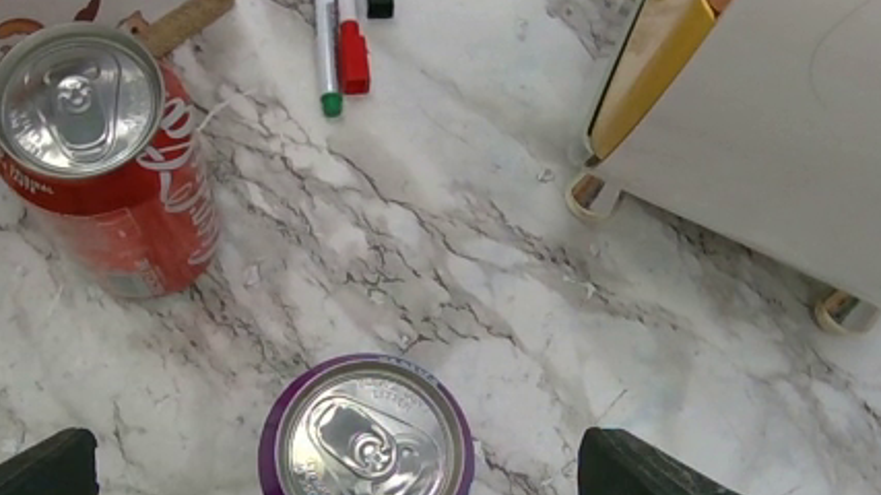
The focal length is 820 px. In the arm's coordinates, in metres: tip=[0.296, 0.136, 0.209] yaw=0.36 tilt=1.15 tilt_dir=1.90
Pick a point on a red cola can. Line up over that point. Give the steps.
Red cola can: pixel (89, 122)
Going straight down, the gripper lands at: (326, 488)
Gap right in the image ≈ -0.073 m
Gap up in the image ≈ 0.111 m
Image right, in the arm's axes = (cos(yaw), sin(yaw)) = (cos(0.36), sin(0.36)) = (0.936, 0.352)
Image up, in the arm's axes = (-sin(yaw), cos(yaw)) = (-0.352, 0.936)
Move = gap right × image right + gap up × image up = -0.073 × (0.936, 0.352) + 0.111 × (-0.352, 0.936) = (-0.107, 0.078) m
New position = tip + move = (0.296, 0.136) + (-0.107, 0.078) = (0.189, 0.214) m
Length of the move = √((-0.107)² + 0.078²) = 0.132 m
Lined up already (within 0.02 m)? 0.132 ≥ 0.02, so no
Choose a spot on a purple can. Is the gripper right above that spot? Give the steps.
Purple can: pixel (364, 458)
Going straight down, the gripper lands at: (326, 488)
Gap right in the image ≈ 0.011 m
Gap up in the image ≈ 0.009 m
Image right, in the arm's axes = (cos(yaw), sin(yaw)) = (cos(0.36), sin(0.36)) = (0.936, 0.352)
Image up, in the arm's axes = (-sin(yaw), cos(yaw)) = (-0.352, 0.936)
Move = gap right × image right + gap up × image up = 0.011 × (0.936, 0.352) + 0.009 × (-0.352, 0.936) = (0.007, 0.012) m
New position = tip + move = (0.296, 0.136) + (0.007, 0.012) = (0.303, 0.148) m
Length of the move = √(0.007² + 0.012²) = 0.014 m
Lined up (within 0.02 m)? 0.014 < 0.02, so yes
